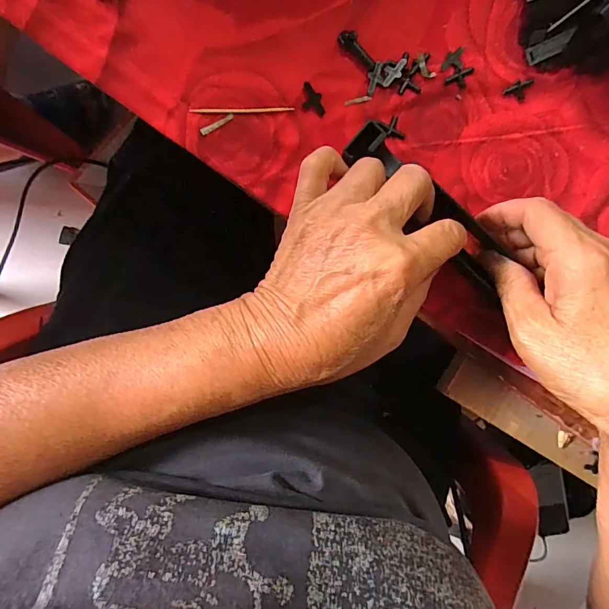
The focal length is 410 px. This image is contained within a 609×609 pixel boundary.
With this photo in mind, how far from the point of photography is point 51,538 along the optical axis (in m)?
0.161

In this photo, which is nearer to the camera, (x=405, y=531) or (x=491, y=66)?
(x=405, y=531)

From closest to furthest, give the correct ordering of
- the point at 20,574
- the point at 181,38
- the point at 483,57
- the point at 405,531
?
the point at 20,574
the point at 405,531
the point at 181,38
the point at 483,57

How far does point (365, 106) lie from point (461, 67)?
0.068 meters

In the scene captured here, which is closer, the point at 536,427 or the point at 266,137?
the point at 266,137

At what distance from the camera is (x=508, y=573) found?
1.041 ft

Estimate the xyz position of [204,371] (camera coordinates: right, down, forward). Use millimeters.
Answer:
(-48, 32, 196)

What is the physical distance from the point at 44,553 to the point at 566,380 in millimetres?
242

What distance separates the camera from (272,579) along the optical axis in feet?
0.539

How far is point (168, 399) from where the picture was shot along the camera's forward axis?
0.193 metres

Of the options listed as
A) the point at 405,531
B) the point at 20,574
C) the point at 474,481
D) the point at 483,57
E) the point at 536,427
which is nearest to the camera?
the point at 20,574

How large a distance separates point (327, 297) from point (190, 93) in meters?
0.155

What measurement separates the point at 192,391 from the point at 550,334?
0.181 metres

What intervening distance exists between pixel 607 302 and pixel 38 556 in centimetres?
26.7

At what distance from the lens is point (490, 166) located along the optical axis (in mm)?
277

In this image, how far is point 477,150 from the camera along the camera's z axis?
27.5 centimetres

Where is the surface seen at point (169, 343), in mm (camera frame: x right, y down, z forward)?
(-66, 19, 202)

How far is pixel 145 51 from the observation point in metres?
0.244

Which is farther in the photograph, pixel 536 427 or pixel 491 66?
pixel 536 427

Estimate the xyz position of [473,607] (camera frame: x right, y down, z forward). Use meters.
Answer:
(0.079, 0.141, 0.190)

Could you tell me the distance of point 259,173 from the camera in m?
0.255

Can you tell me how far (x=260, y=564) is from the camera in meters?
0.170

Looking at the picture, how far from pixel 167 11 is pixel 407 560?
0.326 meters
